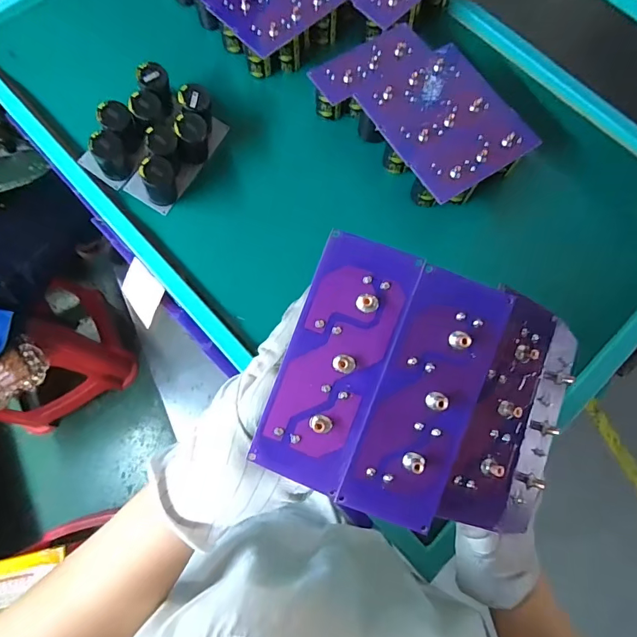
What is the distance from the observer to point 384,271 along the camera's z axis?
232 mm

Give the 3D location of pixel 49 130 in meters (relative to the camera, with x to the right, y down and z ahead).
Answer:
(-0.319, -0.223, 0.507)

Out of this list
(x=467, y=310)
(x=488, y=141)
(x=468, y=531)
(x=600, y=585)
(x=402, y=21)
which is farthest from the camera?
(x=600, y=585)

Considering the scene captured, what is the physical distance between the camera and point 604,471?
137.7cm

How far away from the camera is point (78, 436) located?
1341mm

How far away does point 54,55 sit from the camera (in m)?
0.603

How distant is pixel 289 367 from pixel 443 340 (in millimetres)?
86

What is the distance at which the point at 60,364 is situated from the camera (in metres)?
1.111

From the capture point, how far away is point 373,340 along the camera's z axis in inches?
9.10

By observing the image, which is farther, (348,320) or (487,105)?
(487,105)

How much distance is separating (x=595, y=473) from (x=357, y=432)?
154.1 centimetres

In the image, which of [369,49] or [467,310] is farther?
[369,49]

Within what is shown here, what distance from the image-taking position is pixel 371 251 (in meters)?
0.235

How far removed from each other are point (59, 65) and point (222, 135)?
0.304 metres

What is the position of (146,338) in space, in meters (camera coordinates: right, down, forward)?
(-0.556, 0.066, 1.382)

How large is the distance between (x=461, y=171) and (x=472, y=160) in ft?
0.055

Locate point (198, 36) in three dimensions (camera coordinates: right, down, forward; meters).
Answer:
(-0.165, -0.389, 0.589)

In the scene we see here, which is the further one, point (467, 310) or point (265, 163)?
point (265, 163)

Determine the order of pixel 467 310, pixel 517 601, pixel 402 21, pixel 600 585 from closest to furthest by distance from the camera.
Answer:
pixel 467 310, pixel 517 601, pixel 402 21, pixel 600 585

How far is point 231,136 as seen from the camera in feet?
1.708

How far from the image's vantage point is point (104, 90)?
65.7 cm

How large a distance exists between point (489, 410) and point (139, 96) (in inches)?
18.80

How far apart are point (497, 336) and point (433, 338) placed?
36mm
